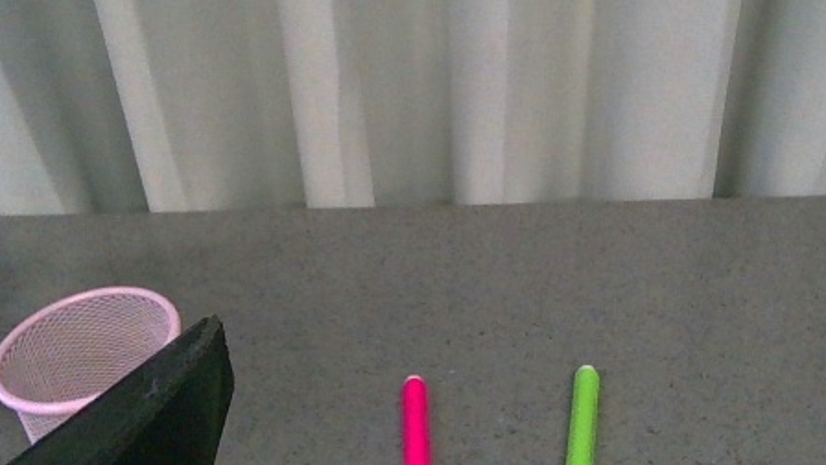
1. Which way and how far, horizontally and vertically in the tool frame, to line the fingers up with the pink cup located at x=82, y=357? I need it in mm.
You'd move 222 mm to the left and 223 mm down.
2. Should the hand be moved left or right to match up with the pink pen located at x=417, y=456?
Looks like left.
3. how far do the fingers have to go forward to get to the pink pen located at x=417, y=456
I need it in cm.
About 20.9 cm.
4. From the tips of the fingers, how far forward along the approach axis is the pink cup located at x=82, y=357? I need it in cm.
22.9 cm in the pointing direction.
